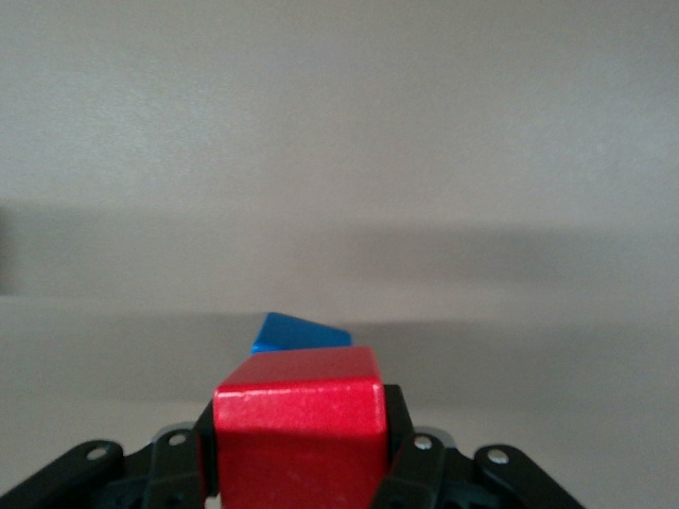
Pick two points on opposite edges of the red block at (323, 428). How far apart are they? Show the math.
True span: about 5.0 cm
Edge pixels: (218, 434), (386, 426)
Span in the image = sqrt((386 - 218)^2 + (434 - 426)^2) = 168 px
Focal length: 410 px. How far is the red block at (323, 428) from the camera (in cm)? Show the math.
Depth = focal length * true span / span in the image = 410 * 5.0 / 168 = 12.2 cm
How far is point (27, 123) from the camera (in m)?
0.213
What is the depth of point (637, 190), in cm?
22.9
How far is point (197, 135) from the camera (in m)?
0.217
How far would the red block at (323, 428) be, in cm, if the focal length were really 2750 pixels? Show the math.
Depth = focal length * true span / span in the image = 2750 * 5.0 / 168 = 81.8 cm
